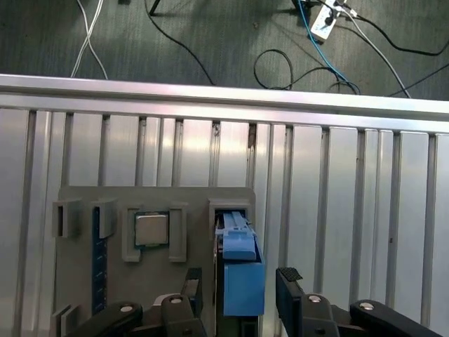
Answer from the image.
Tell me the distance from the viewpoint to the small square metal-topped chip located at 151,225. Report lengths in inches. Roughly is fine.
Approximately 11 in
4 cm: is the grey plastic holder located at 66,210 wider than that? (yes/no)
No
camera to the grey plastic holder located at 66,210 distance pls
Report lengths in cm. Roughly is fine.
Approximately 27 cm
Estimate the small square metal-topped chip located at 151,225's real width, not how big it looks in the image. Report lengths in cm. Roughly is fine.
Approximately 3 cm
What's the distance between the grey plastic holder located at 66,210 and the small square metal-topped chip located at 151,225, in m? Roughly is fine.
Approximately 0.08 m
